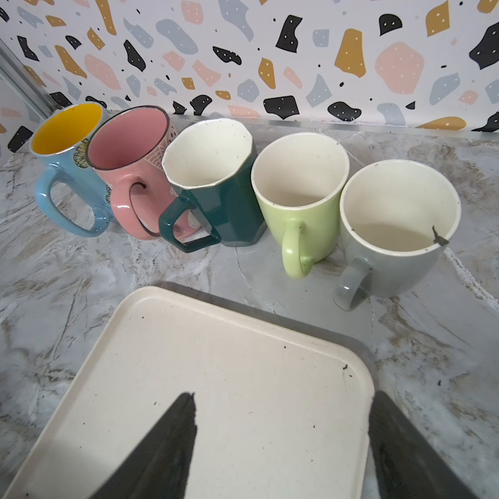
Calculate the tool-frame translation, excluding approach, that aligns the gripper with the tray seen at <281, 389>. 0.002 m right / 0.126 m down
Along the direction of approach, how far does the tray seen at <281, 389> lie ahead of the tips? 0.105 m
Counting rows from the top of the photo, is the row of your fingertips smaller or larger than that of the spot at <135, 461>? smaller
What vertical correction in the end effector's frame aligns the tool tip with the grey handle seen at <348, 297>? 0.029 m down
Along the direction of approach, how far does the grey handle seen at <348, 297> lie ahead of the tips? 0.096 m
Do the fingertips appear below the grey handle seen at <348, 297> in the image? yes
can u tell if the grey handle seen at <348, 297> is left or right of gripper right
